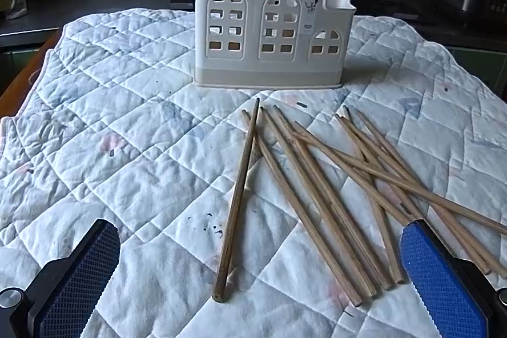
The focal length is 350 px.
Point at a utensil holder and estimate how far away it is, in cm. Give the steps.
Position in the image: (273, 26)
Edges: (193, 25), (350, 28)
Size in the image = √((350 − 193)² + (28 − 25)²) = 157 px
Physical size ≈ 18.6 cm
Depth = focal length × physical size ÷ size in the image = 350 × 18.6 ÷ 157 = 41.5 cm
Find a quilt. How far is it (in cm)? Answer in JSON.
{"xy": [120, 155], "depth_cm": 30.6}
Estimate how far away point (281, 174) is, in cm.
29.8
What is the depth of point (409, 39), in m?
0.657
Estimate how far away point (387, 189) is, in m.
0.298
